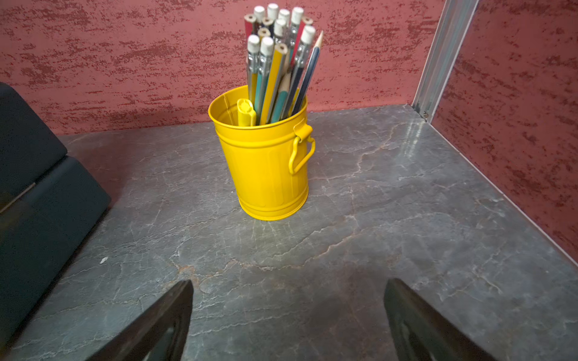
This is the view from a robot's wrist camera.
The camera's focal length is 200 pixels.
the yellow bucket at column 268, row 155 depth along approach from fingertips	11 cm.
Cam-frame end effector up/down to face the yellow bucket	Up.
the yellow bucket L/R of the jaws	Left.
